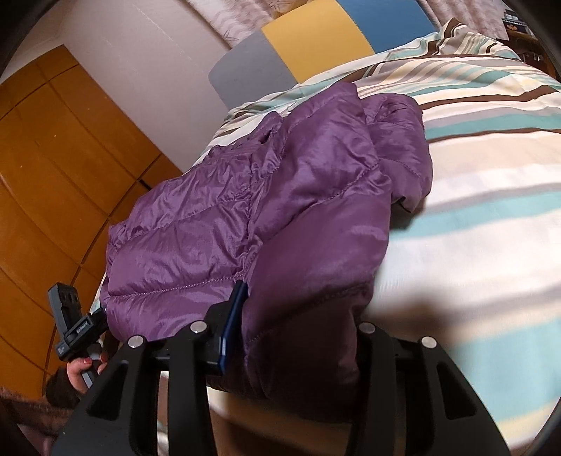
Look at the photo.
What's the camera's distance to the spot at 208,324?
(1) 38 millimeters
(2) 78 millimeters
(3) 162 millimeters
(2) 78 millimeters
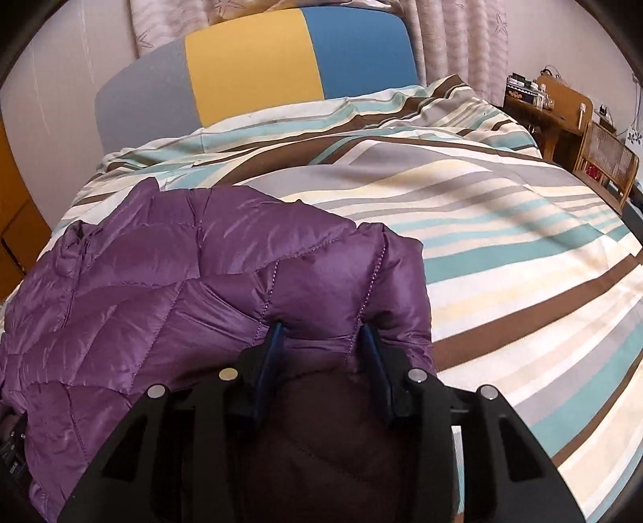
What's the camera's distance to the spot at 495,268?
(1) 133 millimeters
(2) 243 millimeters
(1) 133 millimeters
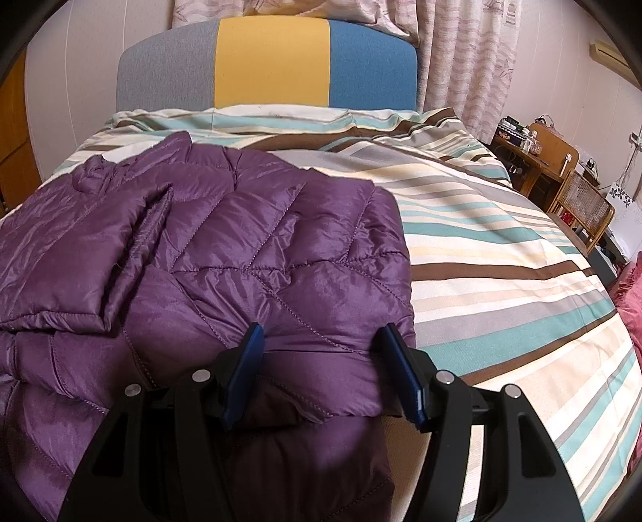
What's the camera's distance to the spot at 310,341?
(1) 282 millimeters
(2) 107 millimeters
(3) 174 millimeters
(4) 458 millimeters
(2) 107 millimeters
